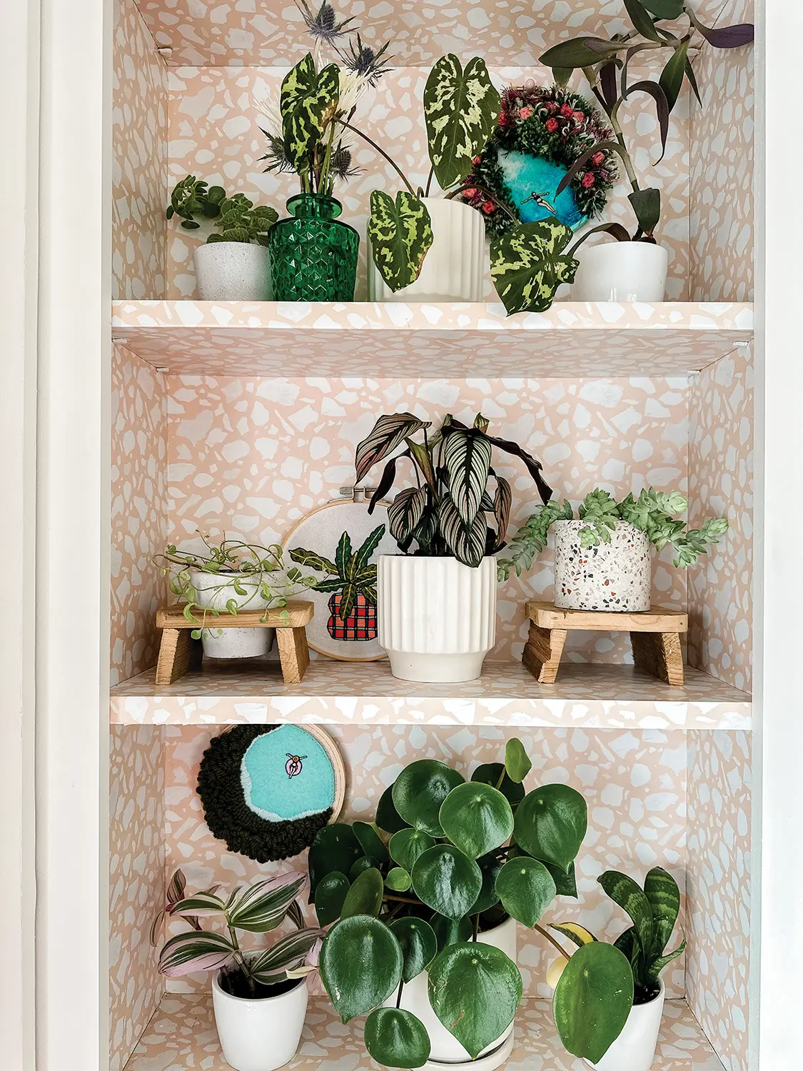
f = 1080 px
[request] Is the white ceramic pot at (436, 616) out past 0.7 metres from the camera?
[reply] yes
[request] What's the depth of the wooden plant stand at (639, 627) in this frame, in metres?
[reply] 1.21
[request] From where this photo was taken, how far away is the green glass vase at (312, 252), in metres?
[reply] 1.18
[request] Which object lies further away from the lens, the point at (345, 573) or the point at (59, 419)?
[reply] point at (345, 573)
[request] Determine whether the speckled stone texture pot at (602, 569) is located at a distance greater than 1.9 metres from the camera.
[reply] no
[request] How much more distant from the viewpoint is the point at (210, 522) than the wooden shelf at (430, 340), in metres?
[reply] 0.23
